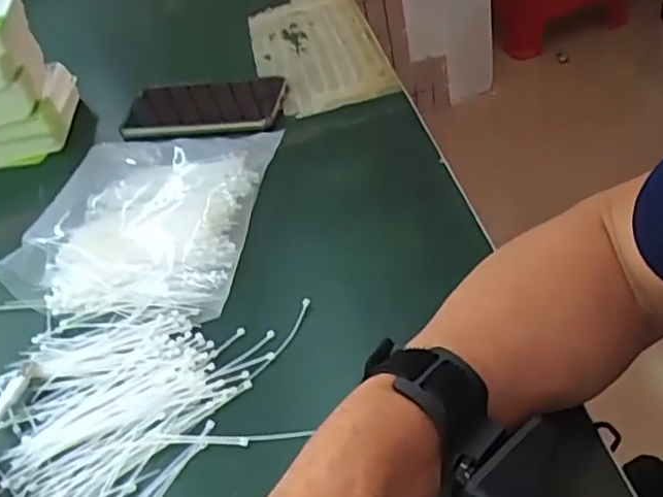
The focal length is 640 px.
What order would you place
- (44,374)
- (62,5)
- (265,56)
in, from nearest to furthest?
(44,374) → (265,56) → (62,5)

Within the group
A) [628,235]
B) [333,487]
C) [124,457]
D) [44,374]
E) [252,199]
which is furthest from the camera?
[252,199]

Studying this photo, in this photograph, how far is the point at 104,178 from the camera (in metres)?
0.57

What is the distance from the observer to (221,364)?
42.9cm

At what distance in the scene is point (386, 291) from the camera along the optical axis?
0.55 metres

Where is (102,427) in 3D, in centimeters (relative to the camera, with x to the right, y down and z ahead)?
(-14.5, 11.3, 41.4)

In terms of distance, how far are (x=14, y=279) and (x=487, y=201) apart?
5.283 feet

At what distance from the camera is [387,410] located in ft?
0.88

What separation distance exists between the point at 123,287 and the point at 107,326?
0.100 ft

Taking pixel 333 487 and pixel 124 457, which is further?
pixel 124 457

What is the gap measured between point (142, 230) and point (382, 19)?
99.7cm

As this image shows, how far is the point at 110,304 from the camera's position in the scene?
477mm

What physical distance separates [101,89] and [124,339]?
0.77 meters

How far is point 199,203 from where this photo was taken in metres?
0.51

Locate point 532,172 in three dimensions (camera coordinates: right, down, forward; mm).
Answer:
(568, -214, 1779)

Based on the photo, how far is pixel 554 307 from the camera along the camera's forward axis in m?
0.32

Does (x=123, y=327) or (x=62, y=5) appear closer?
(x=123, y=327)

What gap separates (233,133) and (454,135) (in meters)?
1.22

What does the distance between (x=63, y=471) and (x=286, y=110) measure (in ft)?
1.15

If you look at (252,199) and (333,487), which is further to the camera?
(252,199)

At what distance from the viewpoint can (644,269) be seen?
32.3 cm

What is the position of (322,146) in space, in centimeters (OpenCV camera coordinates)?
(-0.8, -8.7, 54.7)

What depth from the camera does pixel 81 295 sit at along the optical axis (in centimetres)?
48.0
